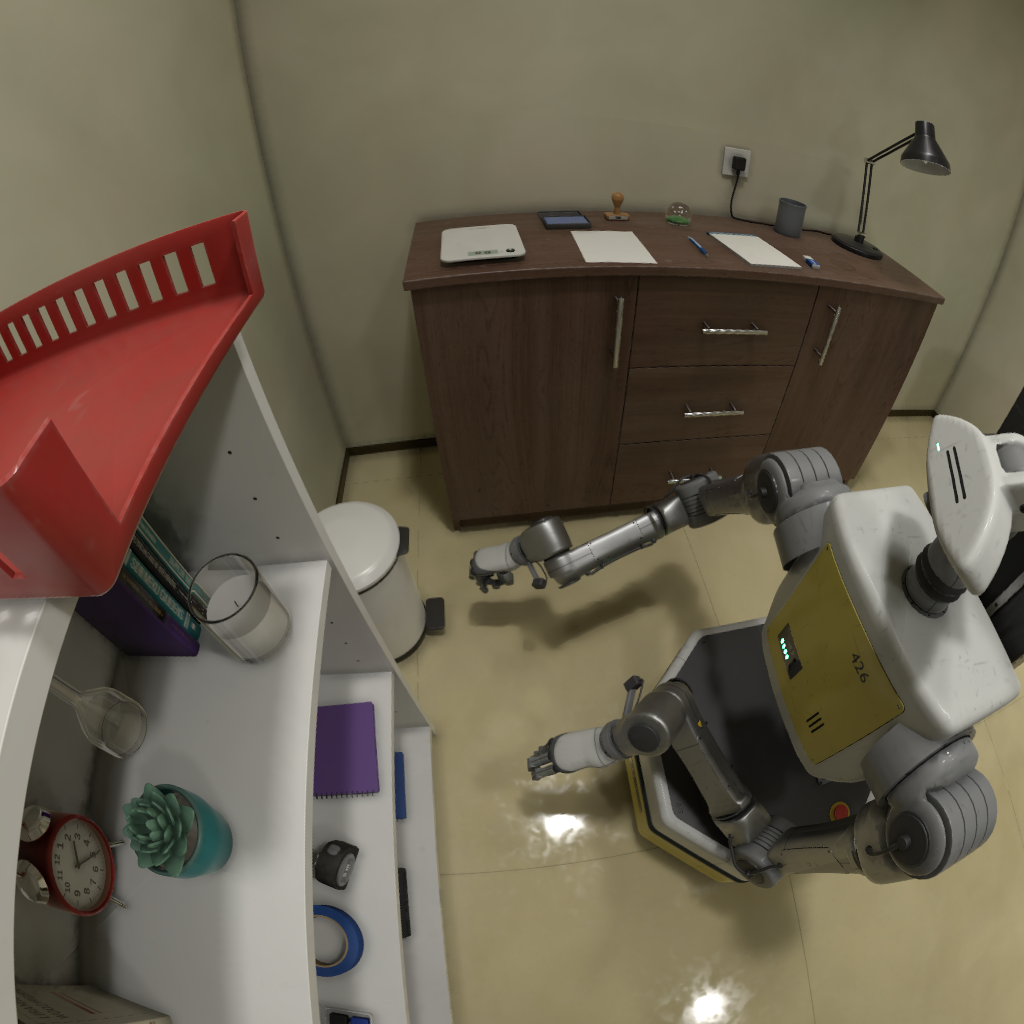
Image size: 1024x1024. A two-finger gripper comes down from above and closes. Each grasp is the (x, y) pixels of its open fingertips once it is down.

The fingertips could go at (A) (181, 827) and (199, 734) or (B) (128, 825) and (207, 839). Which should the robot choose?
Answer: B

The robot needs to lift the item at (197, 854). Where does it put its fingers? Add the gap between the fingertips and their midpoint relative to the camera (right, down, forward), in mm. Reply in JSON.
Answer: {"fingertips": [[169, 881], [175, 778]], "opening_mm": 90, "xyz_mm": [-274, 255, 286]}

